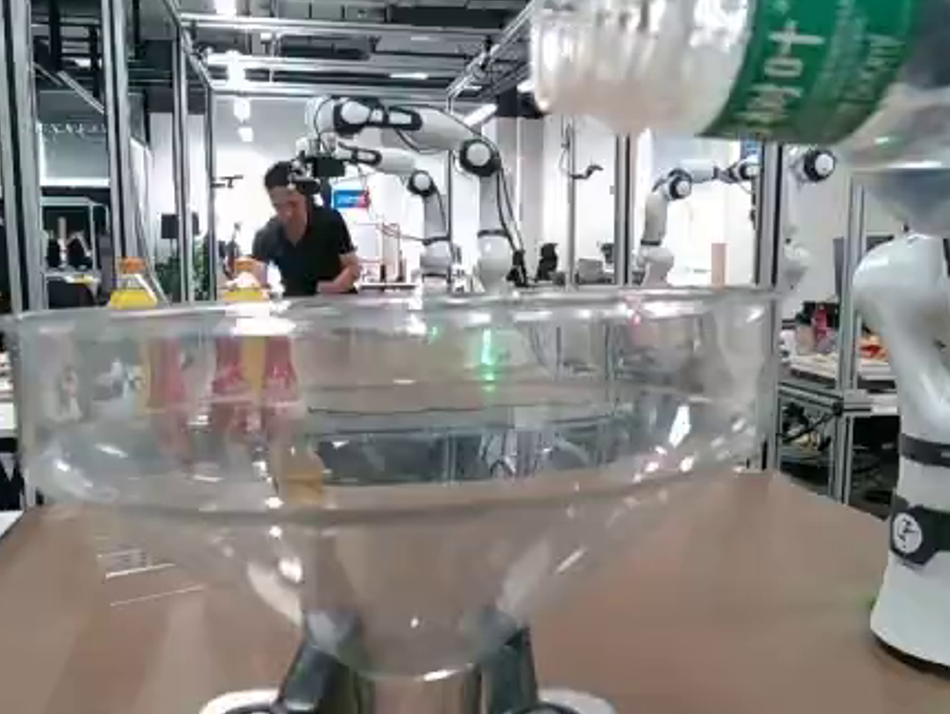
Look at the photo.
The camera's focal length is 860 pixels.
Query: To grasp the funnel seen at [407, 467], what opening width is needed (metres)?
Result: 0.080 metres.
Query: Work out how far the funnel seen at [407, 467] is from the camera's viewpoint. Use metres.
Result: 0.100 metres.
